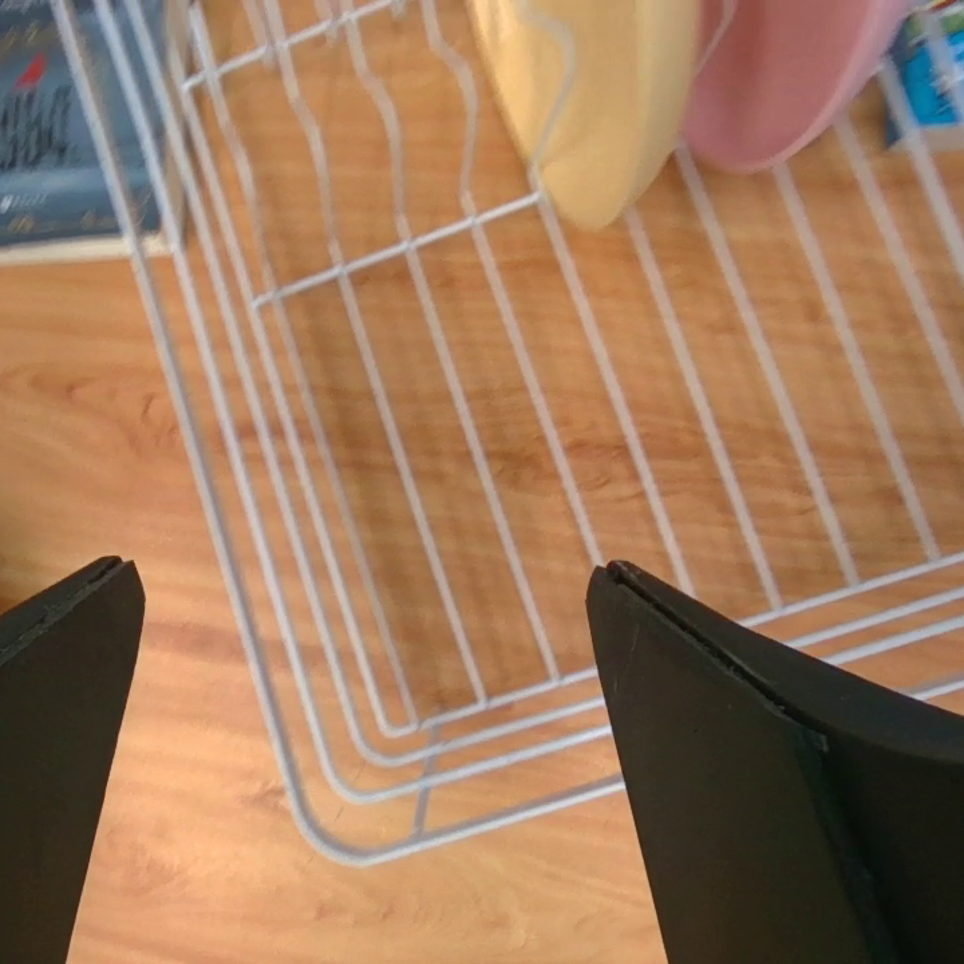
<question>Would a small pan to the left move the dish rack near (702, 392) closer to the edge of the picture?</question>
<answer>yes</answer>
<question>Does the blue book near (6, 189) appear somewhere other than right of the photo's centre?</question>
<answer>yes</answer>
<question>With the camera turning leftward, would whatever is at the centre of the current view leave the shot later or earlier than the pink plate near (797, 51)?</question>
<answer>later</answer>
